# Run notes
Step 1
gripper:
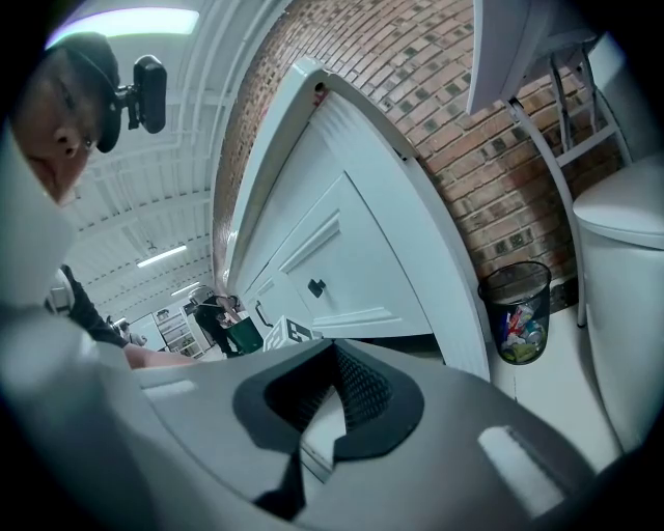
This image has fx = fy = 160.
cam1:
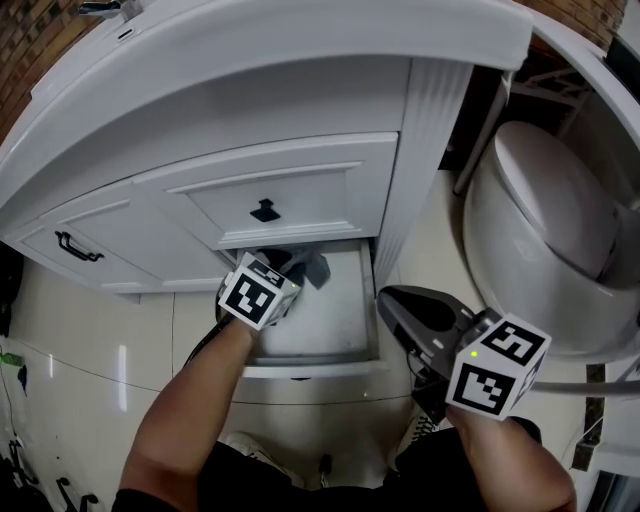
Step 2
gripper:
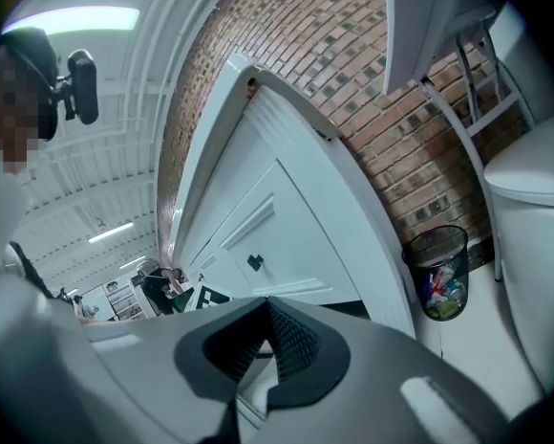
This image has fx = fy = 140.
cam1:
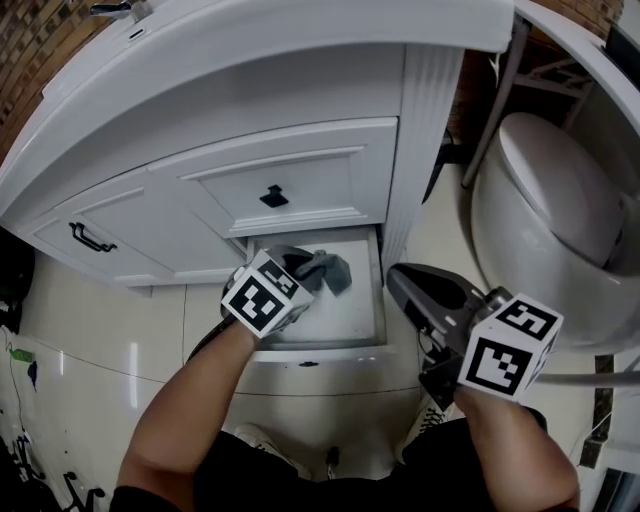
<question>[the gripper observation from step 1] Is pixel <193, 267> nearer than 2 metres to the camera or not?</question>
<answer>nope</answer>
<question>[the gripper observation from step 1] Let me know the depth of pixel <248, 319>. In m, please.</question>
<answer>approx. 2.227 metres</answer>
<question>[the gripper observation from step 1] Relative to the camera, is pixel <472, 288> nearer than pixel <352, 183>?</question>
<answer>nope</answer>
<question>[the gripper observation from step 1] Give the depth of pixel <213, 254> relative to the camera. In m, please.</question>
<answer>approx. 3.718 metres</answer>
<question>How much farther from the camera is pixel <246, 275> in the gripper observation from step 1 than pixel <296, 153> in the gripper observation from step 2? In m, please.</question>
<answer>0.407 metres</answer>
